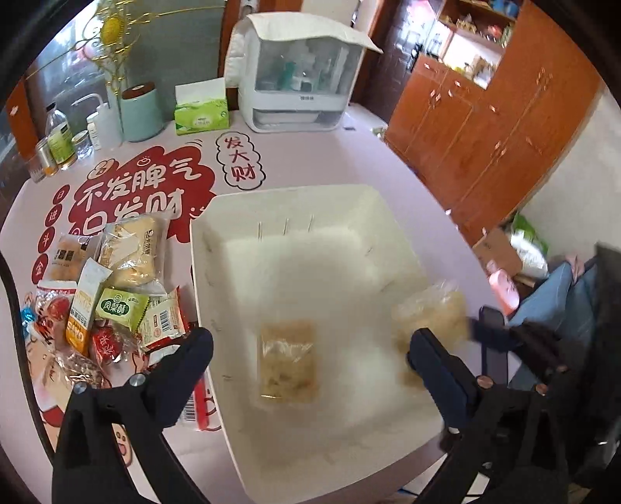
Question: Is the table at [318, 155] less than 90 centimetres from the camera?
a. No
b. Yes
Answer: b.

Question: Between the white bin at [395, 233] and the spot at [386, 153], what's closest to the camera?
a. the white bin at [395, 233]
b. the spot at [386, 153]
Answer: a.

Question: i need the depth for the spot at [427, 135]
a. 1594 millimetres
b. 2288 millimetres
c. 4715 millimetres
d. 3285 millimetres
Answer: a.

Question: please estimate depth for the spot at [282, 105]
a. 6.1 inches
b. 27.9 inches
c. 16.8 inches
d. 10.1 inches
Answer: c.

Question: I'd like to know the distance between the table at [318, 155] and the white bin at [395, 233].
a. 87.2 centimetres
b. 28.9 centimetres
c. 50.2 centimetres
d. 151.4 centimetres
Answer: b.

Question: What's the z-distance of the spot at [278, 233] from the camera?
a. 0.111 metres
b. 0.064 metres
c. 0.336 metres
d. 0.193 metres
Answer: c.

